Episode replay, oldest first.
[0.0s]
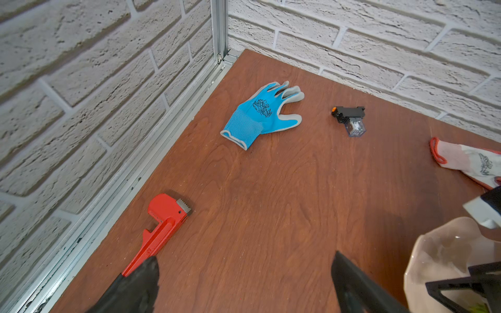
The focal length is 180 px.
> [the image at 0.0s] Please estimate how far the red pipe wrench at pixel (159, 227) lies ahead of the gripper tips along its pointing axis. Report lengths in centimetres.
approximately 13 cm
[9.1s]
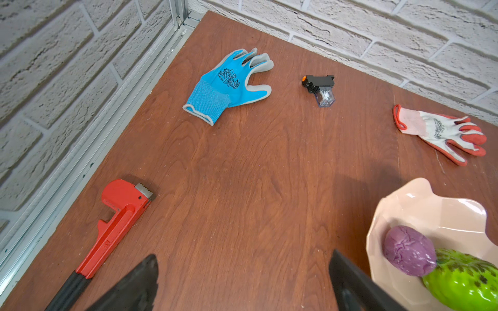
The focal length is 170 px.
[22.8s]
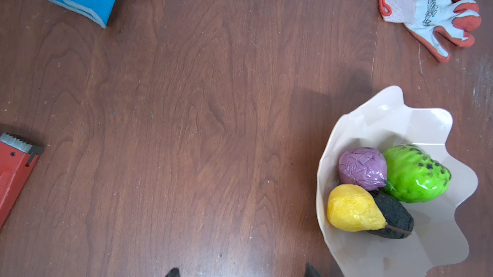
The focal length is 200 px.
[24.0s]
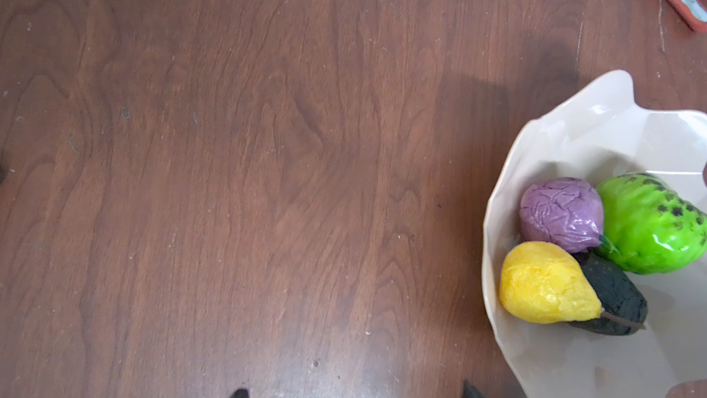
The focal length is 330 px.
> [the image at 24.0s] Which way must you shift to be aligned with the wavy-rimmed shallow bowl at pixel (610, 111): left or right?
right
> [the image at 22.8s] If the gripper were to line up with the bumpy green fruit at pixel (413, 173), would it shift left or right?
right
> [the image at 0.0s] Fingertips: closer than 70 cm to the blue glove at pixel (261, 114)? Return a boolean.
true
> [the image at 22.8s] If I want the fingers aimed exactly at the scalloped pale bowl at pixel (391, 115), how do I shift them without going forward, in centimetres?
right: 22 cm; up: 2 cm
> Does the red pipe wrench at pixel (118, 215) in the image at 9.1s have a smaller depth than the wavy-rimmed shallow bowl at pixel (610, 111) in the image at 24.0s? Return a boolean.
true
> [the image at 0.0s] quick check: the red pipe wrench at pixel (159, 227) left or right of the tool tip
left
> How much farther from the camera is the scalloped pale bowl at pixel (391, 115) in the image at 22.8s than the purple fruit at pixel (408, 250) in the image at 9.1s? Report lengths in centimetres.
4 cm
